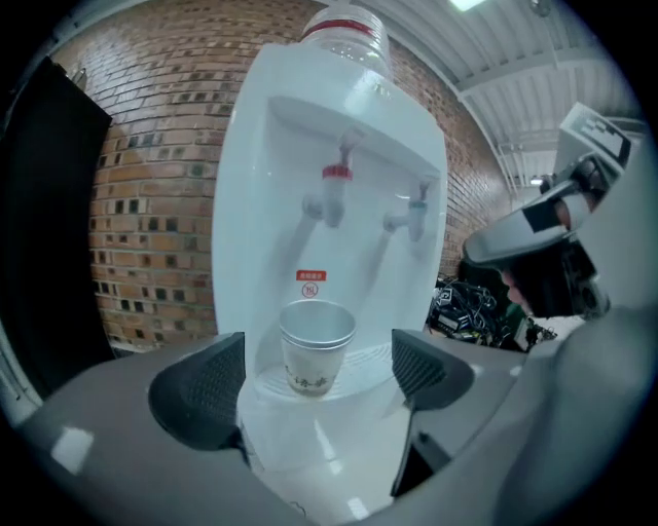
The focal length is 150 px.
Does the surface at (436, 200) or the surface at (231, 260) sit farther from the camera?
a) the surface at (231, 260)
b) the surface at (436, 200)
b)
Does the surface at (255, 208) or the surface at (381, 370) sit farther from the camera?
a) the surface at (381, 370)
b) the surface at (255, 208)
a)
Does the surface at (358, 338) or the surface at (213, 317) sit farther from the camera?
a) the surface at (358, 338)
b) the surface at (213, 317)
b)
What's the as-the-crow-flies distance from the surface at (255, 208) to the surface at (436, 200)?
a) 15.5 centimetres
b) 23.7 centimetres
b)
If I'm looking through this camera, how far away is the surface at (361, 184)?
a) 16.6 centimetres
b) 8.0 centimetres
a)
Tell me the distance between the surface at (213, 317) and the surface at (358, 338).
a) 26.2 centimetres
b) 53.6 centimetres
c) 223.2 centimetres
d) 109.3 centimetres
b)
